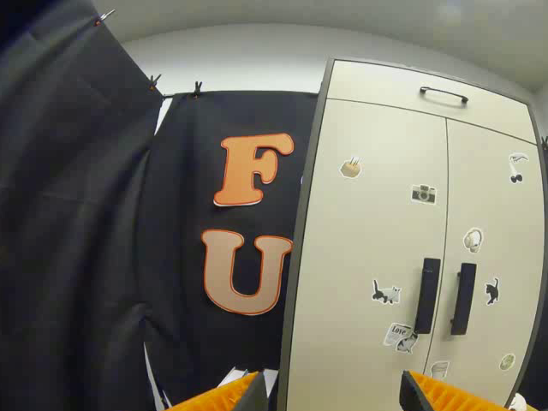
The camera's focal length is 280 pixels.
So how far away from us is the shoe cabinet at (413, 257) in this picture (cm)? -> 42.3
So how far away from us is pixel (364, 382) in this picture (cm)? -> 38.7
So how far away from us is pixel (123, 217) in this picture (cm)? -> 93.0
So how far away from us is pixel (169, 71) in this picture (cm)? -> 125.3
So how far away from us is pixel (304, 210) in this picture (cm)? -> 47.6
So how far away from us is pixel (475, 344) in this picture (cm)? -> 35.5
